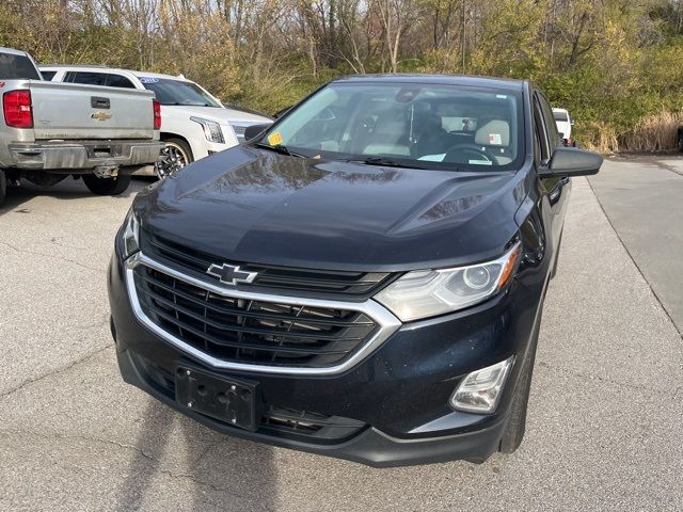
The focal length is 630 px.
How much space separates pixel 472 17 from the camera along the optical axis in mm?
30016

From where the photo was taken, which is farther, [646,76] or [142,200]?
[646,76]

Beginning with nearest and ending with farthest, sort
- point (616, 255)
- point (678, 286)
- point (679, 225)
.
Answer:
point (678, 286), point (616, 255), point (679, 225)

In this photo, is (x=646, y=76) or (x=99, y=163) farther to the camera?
(x=646, y=76)

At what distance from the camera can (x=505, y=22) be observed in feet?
92.8

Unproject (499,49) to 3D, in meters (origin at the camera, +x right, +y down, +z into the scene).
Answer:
(7.26, -9.46, 28.86)

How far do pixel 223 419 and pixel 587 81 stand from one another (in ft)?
89.1

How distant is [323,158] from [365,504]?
1794 millimetres

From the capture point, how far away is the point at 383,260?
2.18 metres

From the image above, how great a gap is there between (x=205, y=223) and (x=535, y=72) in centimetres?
2812

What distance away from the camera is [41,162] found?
647cm

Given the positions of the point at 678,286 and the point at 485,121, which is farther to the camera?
the point at 678,286

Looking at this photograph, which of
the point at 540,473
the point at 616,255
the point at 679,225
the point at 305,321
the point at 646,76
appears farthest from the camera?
the point at 646,76

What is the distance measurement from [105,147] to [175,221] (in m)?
5.24

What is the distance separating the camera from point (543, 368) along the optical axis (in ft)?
12.5

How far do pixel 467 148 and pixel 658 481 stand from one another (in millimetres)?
1880

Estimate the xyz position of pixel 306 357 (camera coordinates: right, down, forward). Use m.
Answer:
(-0.12, 0.36, 2.20)

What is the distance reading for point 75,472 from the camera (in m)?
2.61

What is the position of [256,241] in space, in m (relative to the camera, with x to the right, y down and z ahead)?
(-0.31, -0.05, 2.30)

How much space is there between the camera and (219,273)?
7.38 ft

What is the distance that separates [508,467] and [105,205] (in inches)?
259

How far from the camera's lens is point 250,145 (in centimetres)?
384

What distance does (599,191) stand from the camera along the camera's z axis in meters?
12.3
